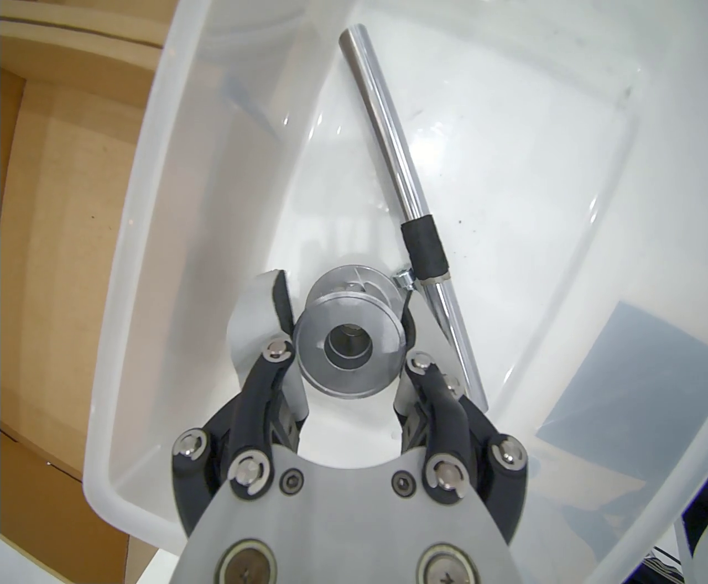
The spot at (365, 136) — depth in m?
Roughly 0.147 metres.
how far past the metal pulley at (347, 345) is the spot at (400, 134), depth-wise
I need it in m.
0.027 metres.
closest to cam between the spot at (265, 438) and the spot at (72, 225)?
It's the spot at (265, 438).
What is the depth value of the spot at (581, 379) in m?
0.164 metres.
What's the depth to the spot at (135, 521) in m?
It's about 0.094 metres away.
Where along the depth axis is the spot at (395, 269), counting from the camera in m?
Depth: 0.159 metres.
